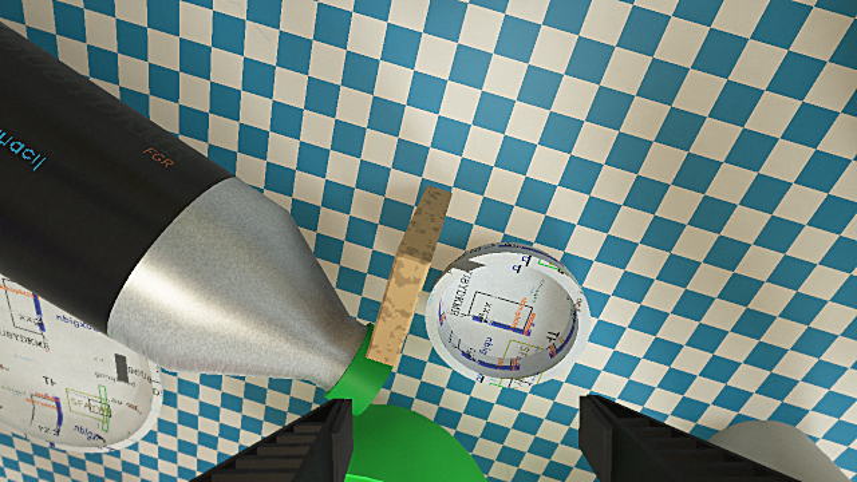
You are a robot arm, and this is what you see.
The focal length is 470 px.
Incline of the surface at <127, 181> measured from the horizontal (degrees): 61
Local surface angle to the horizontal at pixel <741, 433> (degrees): 80
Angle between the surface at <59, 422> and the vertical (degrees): 73
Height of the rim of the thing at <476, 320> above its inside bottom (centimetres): 1.1
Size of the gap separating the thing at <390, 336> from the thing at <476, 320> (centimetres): 0.4
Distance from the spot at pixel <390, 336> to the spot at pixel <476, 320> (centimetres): 6.2
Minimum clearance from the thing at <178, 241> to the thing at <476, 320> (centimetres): 1.2
